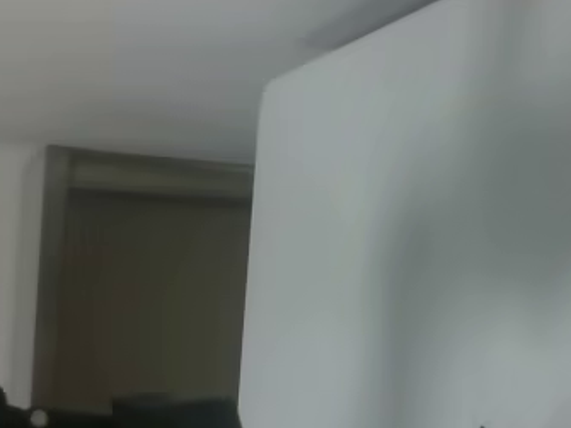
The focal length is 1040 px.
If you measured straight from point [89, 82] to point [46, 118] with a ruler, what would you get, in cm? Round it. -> Roughly 15 cm.
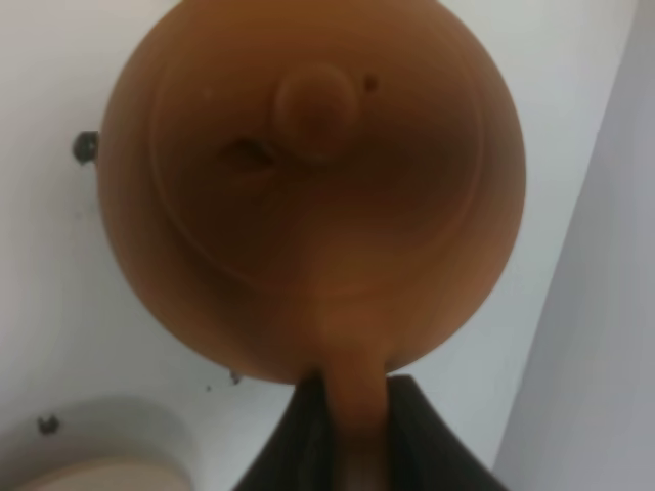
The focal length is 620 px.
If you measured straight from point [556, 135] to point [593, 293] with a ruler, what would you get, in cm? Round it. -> Roughly 14 cm.
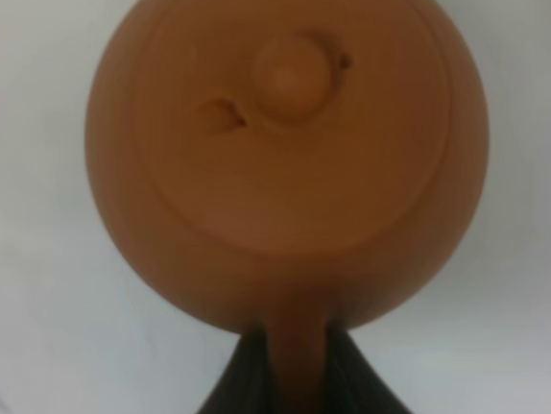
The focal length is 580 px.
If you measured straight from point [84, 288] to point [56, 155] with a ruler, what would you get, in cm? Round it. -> Roughly 5 cm.
